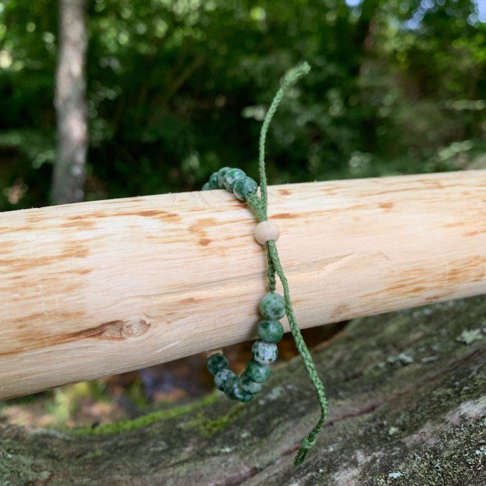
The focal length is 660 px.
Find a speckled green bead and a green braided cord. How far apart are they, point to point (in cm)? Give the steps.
Speckled green bead: pixel (272, 306), depth ~ 19.0 cm
Green braided cord: pixel (276, 265), depth ~ 18.9 cm
Gap across the image ~ 1.2 cm
Depth gap = 19.0 - 18.9 = 0.1 cm
Straight-line distance = sqrt(gap across the image**2 + depth gap**2) = sqrt(1.2**2 + 0.1**2) = 1.2 cm
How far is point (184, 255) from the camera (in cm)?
18.7
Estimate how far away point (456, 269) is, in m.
0.22
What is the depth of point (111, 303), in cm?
18.0
